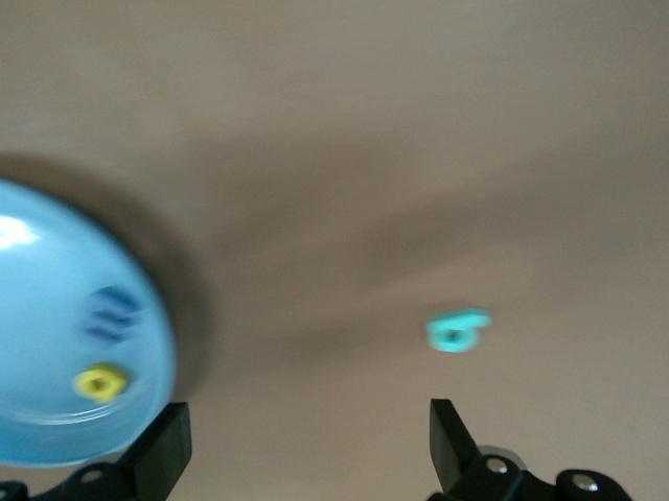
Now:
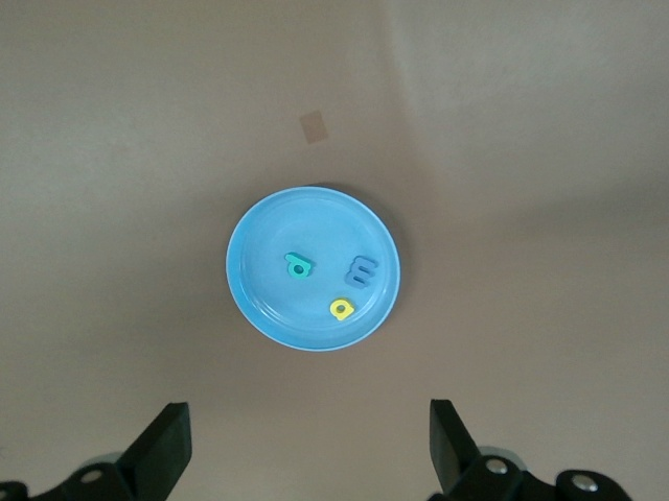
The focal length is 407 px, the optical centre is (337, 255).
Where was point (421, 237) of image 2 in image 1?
[199, 233]
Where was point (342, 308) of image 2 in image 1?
[101, 382]
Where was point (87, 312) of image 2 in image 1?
out of view
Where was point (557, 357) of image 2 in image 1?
[506, 397]
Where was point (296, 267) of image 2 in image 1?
out of view
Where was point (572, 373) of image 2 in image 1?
[536, 416]
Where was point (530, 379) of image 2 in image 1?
hidden
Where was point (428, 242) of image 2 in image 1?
[214, 241]
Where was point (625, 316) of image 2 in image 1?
[616, 312]
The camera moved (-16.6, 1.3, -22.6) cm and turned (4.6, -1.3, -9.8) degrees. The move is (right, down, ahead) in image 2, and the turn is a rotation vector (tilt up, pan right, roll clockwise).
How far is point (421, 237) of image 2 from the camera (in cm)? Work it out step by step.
In image 1: (199, 233)
Lens distortion: small
Corrected for the turn = (199, 233) rotated by (-4.6, 1.3, 9.8) degrees = (213, 243)
Shift in x = 213 - 421 = -208 px
Pixels from centre = 213 - 337 = -124 px
Depth = (focal length * move right - pixels from centre * move ahead) / shift = (407 * (-16.6) - (-124) * (-22.6)) / (-208) = (-6756.2 - 2802.4) / (-208) = -9558.6 / (-208) = 46.0 cm
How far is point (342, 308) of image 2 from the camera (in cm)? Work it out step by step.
In image 1: (101, 382)
Lens distortion: small
Corrected for the turn = (101, 382) rotated by (-4.6, 1.3, 9.8) degrees = (87, 374)
Shift in x = 87 - 342 = -255 px
Pixels from centre = 87 - 337 = -250 px
Depth = (focal length * move right - pixels from centre * move ahead) / shift = (407 * (-16.6) - (-250) * (-22.6)) / (-255) = (-6756.2 - 5650) / (-255) = -12406.2 / (-255) = 48.7 cm
